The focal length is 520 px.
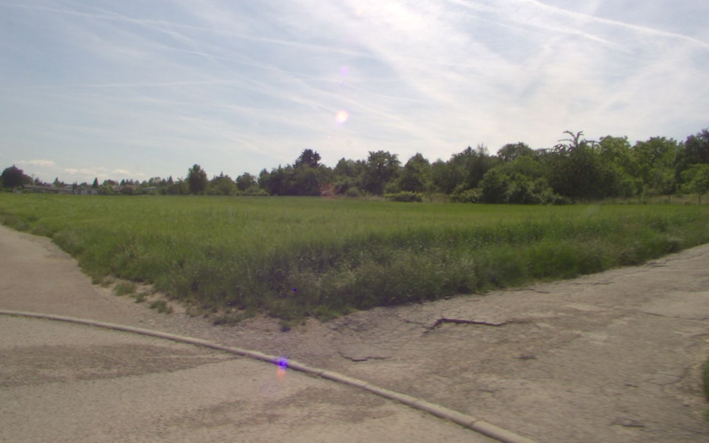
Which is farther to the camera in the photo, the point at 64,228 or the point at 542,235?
the point at 64,228

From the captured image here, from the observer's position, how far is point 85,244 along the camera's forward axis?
14.6 metres

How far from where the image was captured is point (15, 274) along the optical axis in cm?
1059

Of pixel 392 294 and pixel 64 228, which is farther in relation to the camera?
pixel 64 228

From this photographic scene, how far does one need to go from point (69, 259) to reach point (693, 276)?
564 inches

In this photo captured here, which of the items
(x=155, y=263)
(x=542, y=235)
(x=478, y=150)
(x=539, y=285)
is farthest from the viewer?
(x=478, y=150)

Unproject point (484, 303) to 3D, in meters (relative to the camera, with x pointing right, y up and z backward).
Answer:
(1.79, -1.08, -7.39)

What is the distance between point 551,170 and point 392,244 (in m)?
69.3

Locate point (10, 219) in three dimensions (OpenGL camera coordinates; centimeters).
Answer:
(-1995, 7, -2835)

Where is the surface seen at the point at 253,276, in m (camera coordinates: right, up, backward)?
(-1.50, -0.77, -7.52)

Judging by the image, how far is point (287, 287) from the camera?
7488 mm

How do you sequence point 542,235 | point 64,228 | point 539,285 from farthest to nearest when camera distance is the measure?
point 64,228
point 542,235
point 539,285

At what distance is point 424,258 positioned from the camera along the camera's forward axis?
8779 millimetres

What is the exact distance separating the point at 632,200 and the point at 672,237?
169 feet

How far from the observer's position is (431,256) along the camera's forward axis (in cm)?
876

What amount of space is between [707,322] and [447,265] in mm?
3262

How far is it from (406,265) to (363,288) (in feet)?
2.81

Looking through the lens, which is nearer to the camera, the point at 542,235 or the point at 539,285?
the point at 539,285

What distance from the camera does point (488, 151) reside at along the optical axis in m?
81.1

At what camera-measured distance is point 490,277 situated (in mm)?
8481

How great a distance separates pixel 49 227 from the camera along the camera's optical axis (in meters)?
22.7

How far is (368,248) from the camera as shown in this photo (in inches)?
345

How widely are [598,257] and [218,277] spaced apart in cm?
752
